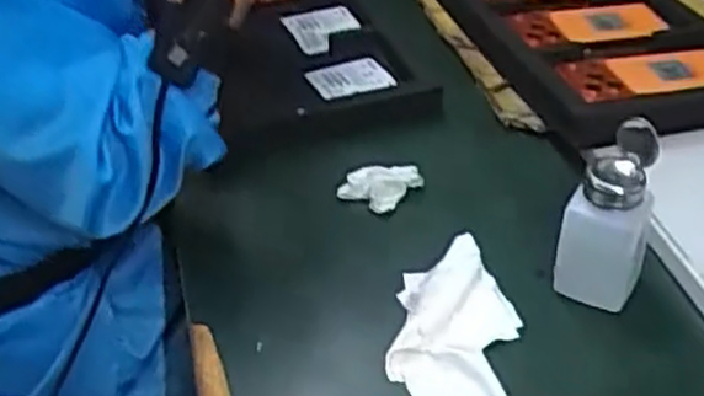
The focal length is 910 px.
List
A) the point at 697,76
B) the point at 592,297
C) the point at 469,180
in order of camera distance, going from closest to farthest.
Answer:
the point at 592,297
the point at 469,180
the point at 697,76

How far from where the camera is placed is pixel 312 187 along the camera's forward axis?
72.9 centimetres

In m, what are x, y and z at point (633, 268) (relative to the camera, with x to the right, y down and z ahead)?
(0.193, 0.049, 0.618)

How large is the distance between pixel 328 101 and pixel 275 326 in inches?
9.14

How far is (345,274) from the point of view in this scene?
2.227 ft

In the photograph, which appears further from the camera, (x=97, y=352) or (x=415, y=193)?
(x=97, y=352)

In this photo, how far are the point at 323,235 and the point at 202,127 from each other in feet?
0.45

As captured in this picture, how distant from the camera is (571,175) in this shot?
0.73 m

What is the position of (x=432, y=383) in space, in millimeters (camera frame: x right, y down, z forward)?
(52, 119, 584)

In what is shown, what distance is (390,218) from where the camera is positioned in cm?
70.8

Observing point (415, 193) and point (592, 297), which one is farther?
point (415, 193)

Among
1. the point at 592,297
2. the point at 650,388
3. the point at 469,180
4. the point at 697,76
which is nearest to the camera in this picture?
the point at 650,388

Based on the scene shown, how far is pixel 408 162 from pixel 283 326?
6.80 inches

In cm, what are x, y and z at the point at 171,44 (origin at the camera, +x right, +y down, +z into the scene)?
(-11.7, -10.0, 59.4)

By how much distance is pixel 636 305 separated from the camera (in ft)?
2.06

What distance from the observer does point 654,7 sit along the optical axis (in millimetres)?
877

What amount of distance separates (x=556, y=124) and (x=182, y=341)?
1.260ft

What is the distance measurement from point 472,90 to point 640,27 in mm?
179

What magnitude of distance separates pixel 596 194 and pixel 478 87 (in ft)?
0.86

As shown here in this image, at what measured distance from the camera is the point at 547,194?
70.9 centimetres

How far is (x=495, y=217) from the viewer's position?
2.251 ft

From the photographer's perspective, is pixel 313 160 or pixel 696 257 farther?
pixel 313 160

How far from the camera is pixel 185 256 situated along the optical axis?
722 mm
